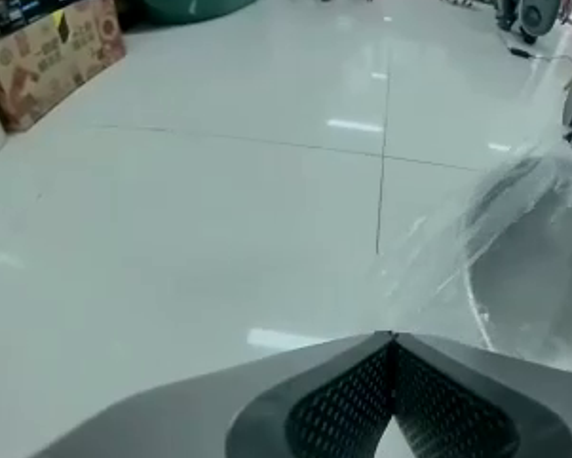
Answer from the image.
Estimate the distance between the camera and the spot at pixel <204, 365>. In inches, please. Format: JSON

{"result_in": 16.2}

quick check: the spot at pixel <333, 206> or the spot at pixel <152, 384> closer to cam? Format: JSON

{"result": "spot at pixel <152, 384>"}

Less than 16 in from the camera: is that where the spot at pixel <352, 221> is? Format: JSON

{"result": false}

